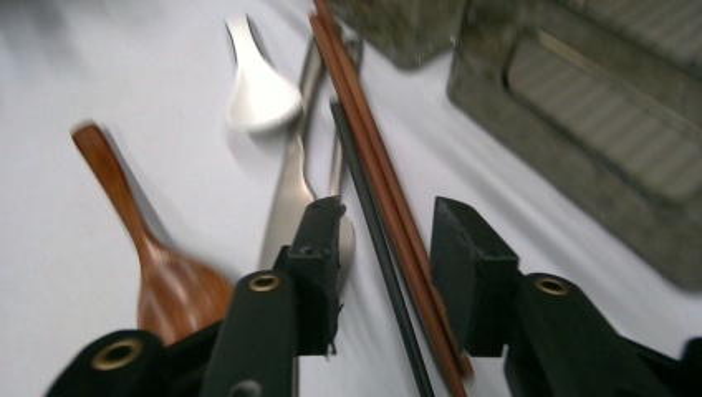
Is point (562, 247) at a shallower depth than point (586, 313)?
no
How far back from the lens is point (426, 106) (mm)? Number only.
206
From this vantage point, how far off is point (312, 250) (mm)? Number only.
72
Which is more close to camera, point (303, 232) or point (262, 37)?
point (303, 232)
